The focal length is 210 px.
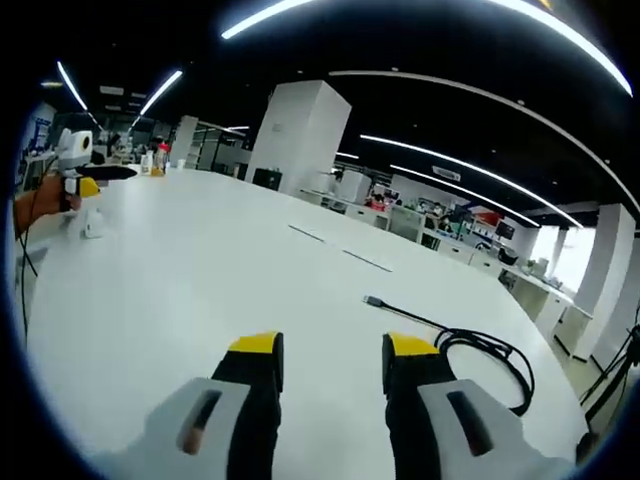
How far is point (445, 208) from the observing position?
486.6cm

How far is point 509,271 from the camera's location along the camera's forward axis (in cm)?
185.7

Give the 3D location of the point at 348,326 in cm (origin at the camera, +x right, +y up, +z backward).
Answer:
(3.0, -9.5, -21.7)

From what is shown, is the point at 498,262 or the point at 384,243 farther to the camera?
the point at 498,262

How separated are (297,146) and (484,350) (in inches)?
131.21

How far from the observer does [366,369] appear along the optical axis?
0.523ft

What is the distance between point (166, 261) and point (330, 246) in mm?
361

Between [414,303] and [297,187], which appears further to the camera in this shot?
[297,187]

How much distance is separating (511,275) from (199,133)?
821.8 centimetres

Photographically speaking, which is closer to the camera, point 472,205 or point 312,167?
point 312,167

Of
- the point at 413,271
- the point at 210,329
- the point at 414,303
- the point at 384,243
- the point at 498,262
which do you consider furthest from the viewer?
the point at 498,262

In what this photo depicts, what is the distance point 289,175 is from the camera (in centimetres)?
316.1

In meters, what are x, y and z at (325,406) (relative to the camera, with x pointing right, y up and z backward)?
(0.002, -0.115, -0.114)

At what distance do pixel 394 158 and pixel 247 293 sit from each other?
18.586 ft

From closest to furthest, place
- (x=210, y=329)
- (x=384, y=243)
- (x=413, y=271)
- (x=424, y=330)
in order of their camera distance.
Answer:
(x=210, y=329)
(x=424, y=330)
(x=413, y=271)
(x=384, y=243)

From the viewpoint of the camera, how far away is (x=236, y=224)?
1.518 feet

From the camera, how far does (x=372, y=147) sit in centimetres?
526.7

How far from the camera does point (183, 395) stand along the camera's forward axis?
0.154ft

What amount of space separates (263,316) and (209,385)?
0.143m

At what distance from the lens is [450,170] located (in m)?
4.574

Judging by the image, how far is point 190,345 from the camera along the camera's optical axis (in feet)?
0.417

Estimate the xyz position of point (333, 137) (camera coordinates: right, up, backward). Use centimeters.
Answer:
(21.9, 188.9, -356.1)

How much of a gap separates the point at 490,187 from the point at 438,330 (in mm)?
6037
